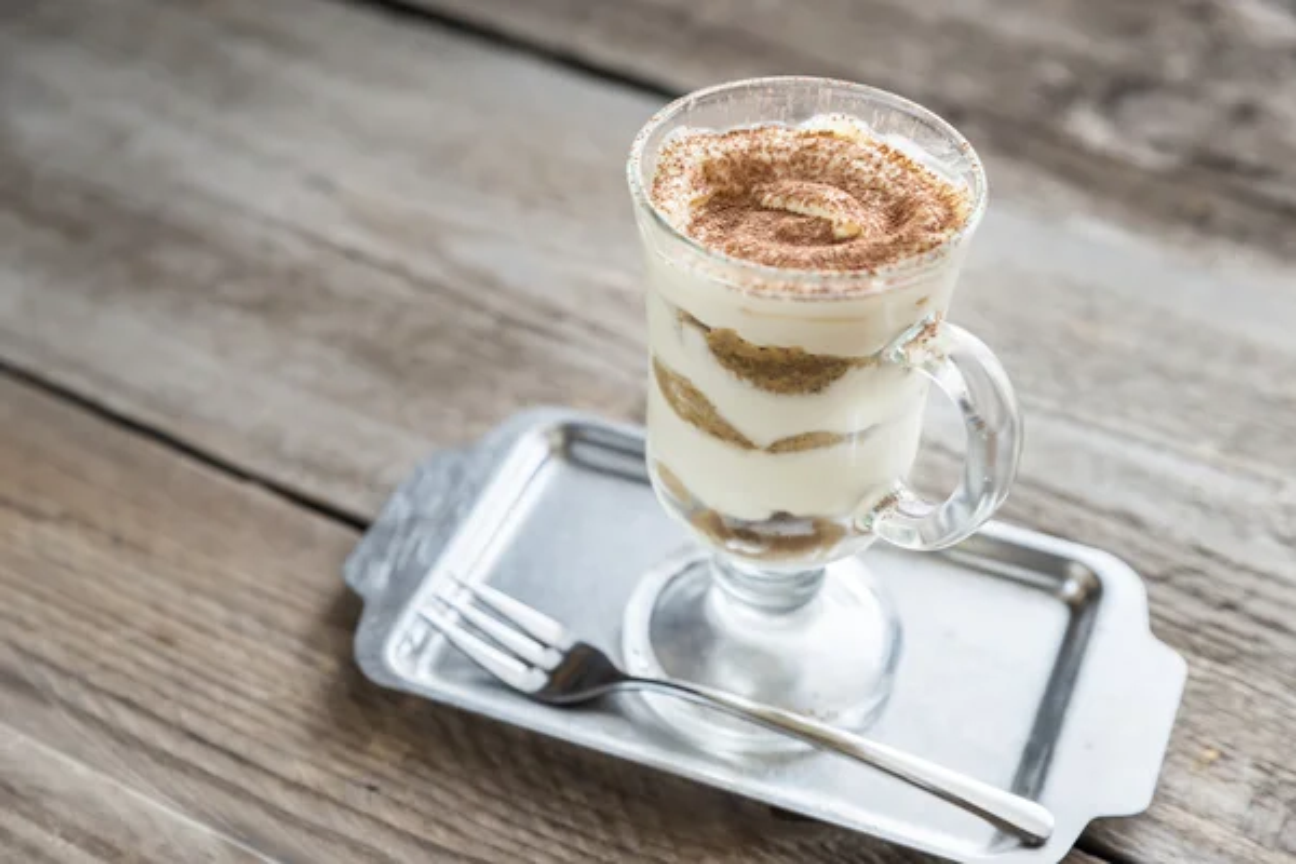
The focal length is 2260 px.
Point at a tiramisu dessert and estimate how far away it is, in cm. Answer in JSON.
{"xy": [791, 335], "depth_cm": 45.7}
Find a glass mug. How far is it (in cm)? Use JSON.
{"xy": [800, 435], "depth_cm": 47.6}
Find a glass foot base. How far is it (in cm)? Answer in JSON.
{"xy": [763, 644], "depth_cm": 52.9}
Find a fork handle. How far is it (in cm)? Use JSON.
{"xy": [878, 757], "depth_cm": 48.5}
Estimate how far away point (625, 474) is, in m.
0.574
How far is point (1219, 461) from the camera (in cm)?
58.4
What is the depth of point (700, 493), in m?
0.500
